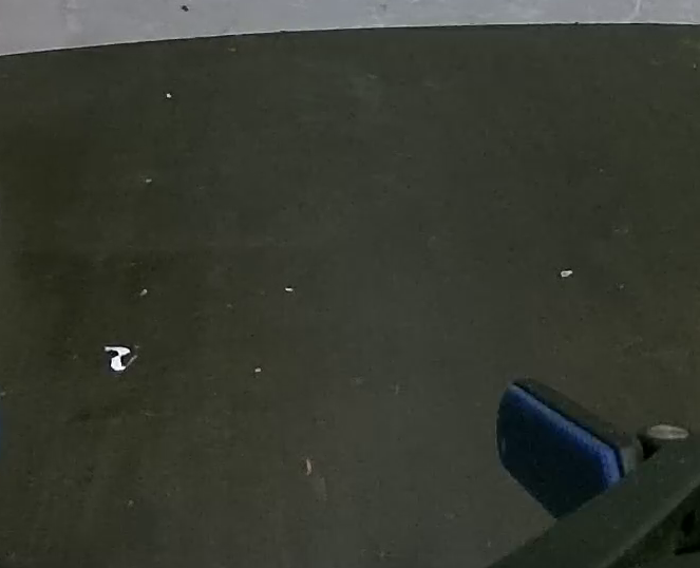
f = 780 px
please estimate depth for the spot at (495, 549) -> 10.8 inches
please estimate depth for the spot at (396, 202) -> 16.6 inches
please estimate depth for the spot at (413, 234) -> 15.8 inches
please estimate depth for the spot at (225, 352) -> 13.5 inches
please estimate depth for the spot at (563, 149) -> 18.1 inches
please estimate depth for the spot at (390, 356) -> 13.4 inches
